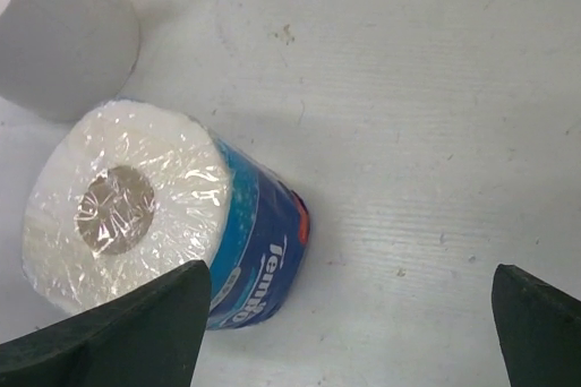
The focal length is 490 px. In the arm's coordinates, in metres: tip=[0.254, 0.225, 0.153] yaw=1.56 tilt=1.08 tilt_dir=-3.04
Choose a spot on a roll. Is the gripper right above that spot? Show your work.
Roll: at (8, 9)
Where the gripper would land: (407, 292)
Error right in the image ≈ -0.209 m
Error up in the image ≈ 0.153 m
Image right, in the arm's axes = (cos(yaw), sin(yaw)) = (cos(1.56), sin(1.56)) = (0.011, 1.000)
Image up, in the arm's axes = (-sin(yaw), cos(yaw)) = (-1.000, 0.011)
Move = error right · image right + error up · image up = -0.209 · (0.011, 1.000) + 0.153 · (-1.000, 0.011) = (-0.155, -0.207) m
Target = tip + move = (0.254, 0.225) + (-0.155, -0.207) = (0.099, 0.018) m
Length of the move = √((-0.155)² + (-0.207)²) = 0.259 m
Lined up (within 0.02 m)? 0.259 ≥ 0.02, so no
